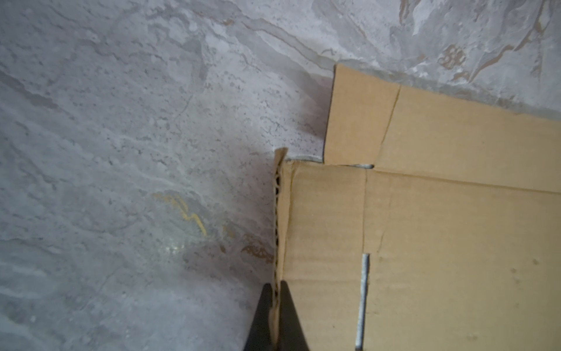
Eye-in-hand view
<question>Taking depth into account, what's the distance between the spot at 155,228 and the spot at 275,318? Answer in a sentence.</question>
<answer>The Euclidean distance from the spot at 155,228 to the spot at 275,318 measures 7.3 cm.</answer>
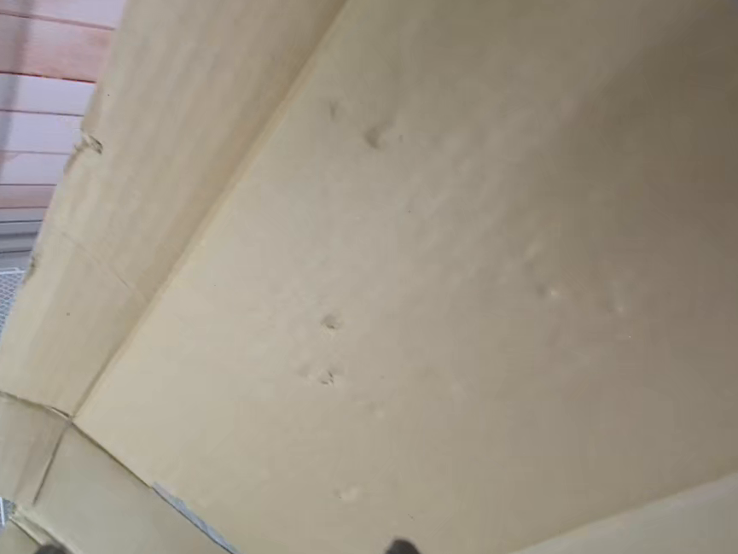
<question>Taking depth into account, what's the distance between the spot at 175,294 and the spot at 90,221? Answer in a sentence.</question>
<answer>The Euclidean distance from the spot at 175,294 to the spot at 90,221 measures 3.8 cm.</answer>
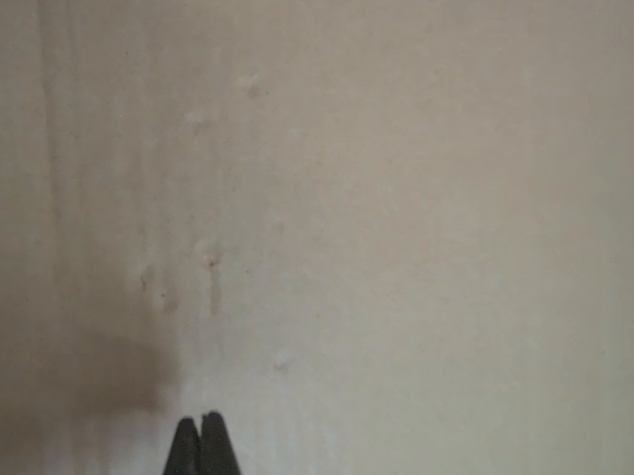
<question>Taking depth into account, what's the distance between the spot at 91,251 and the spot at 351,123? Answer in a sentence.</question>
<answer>The Euclidean distance from the spot at 91,251 to the spot at 351,123 measures 8.3 cm.</answer>
